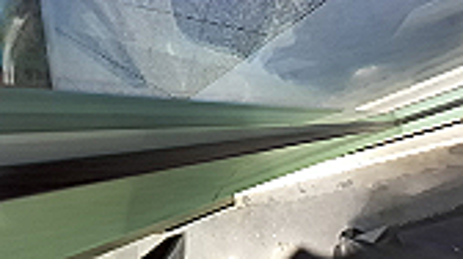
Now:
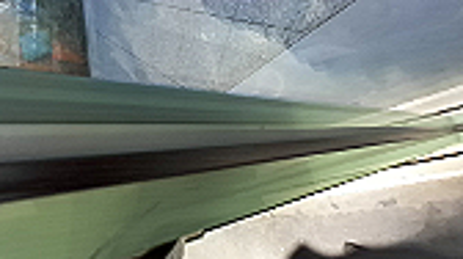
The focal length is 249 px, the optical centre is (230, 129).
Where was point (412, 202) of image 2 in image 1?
[364, 182]
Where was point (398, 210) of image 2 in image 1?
[354, 190]
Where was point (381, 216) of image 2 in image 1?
[341, 196]
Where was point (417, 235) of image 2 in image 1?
[370, 210]
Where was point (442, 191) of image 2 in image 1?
[388, 171]
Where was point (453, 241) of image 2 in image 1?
[397, 211]
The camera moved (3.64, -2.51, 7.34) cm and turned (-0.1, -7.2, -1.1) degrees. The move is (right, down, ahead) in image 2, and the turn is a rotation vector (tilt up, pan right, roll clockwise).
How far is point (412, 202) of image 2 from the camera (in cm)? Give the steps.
Match in image 1: (364, 182)
Lens distortion: small
Without the rotation = (364, 182) rotated by (0.1, 7.2, 1.1) degrees = (406, 189)
Disparity in y = 189 - 202 = -13 px
Pixels from centre = 189 - 129 = 60 px
Depth = (focal length * move down - pixels from centre * move ahead) / disparity = (249 * (-2.51) - 60 * 7.34) / (-13) = (-624.99 - 440.4) / (-13) = -1065.39 / (-13) = 82.0 cm
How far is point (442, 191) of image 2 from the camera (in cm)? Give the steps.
Match in image 1: (388, 171)
Lens distortion: small
Without the rotation = (388, 171) rotated by (0.1, 7.2, 1.1) degrees = (435, 178)
Disparity in y = 178 - 191 = -13 px
Pixels from centre = 178 - 129 = 49 px
Depth = (focal length * move down - pixels from centre * move ahead) / disparity = (249 * (-2.51) - 49 * 7.34) / (-13) = (-624.99 - 359.66) / (-13) = -984.65 / (-13) = 75.7 cm
